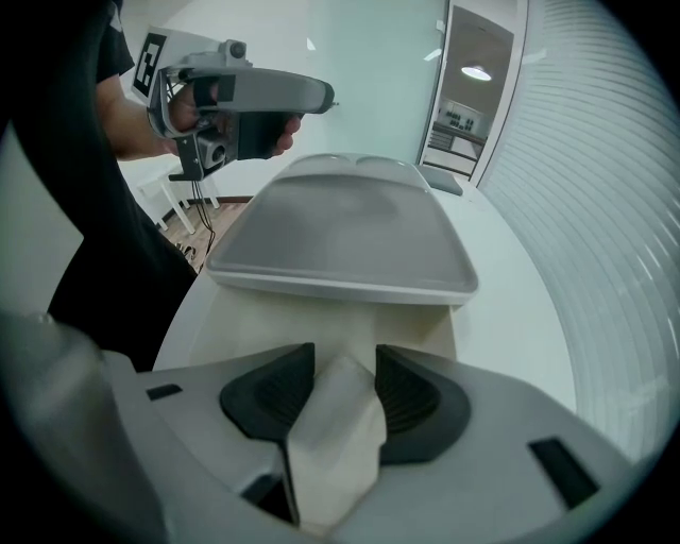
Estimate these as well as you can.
Looking through the camera, the spot at pixel 386,184 is about 0.183 m away.
Looking through the camera, the spot at pixel 475,249 is about 0.219 m away.
Looking through the camera, the spot at pixel 361,180 is about 0.187 m away.
Looking through the camera, the spot at pixel 223,185 is about 1.471 m away.
Looking through the camera, the spot at pixel 225,216 is about 1.508 m away.
Looking through the camera, the spot at pixel 355,137 is about 1.040 m away.
Relative to the camera, the spot at pixel 286,216 sits at a depth of 0.140 m.
